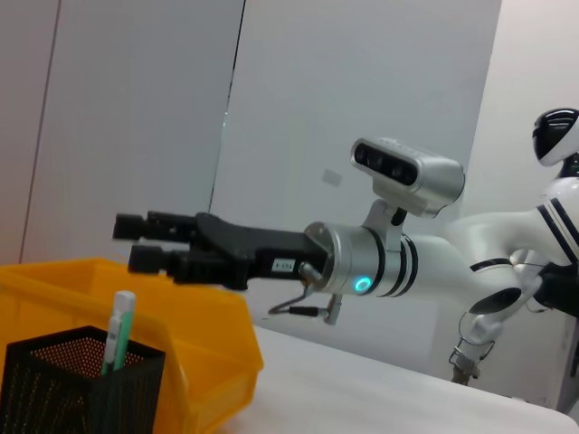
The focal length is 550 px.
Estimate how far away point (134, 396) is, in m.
0.36
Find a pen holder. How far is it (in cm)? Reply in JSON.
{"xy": [54, 381], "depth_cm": 33.2}
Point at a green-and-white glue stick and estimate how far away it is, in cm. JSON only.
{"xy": [118, 330], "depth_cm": 38.9}
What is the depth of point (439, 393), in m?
0.74
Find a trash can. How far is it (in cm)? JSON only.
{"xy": [209, 335], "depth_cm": 55.7}
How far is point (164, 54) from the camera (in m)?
0.73
